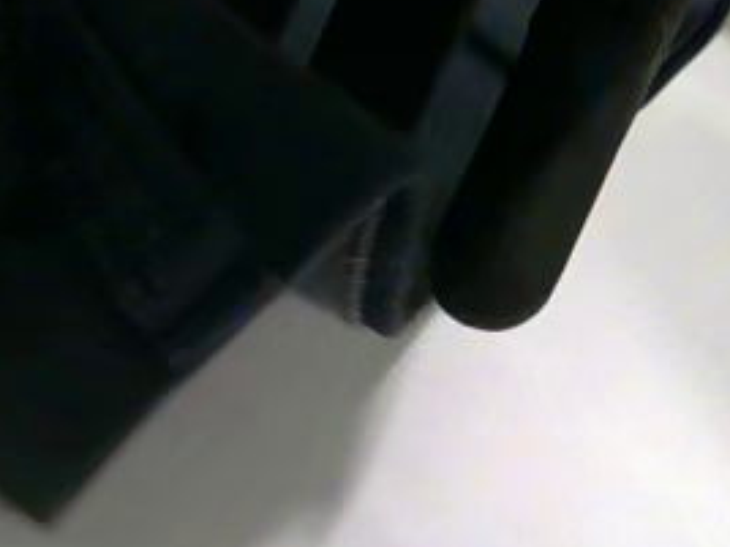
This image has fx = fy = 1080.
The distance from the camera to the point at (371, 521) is 16.2 cm.
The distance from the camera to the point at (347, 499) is 16.2 cm.
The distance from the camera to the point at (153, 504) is 13.8 cm.
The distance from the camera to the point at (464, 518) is 17.5 cm.
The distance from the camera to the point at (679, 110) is 43.8 cm.
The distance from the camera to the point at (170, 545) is 13.6 cm.
